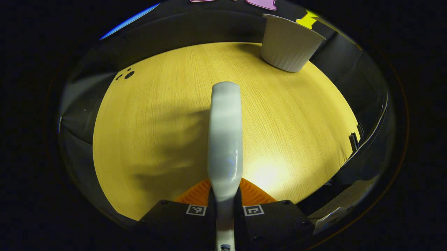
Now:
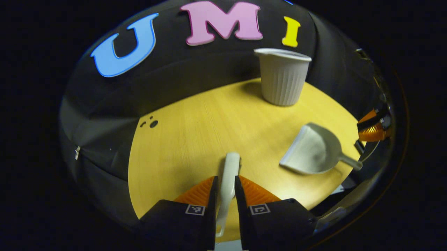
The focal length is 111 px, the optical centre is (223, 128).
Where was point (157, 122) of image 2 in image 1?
[133, 73]
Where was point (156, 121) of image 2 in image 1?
[132, 72]
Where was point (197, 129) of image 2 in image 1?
[174, 78]
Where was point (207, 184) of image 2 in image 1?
on the gripper
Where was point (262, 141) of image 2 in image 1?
[255, 99]
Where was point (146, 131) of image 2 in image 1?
[119, 84]
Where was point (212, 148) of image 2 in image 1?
[188, 99]
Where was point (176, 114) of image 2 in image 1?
[156, 64]
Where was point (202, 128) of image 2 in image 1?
[181, 77]
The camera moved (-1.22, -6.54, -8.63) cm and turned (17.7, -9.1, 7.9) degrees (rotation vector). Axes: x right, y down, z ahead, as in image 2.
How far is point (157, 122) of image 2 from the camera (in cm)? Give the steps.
Match in image 1: (133, 73)
Lens distortion: too large to triangulate
Depth by eye ≈ 52.1 cm
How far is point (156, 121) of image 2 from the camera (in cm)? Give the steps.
Match in image 1: (132, 72)
Lens distortion: too large to triangulate
Depth by eye ≈ 52.7 cm
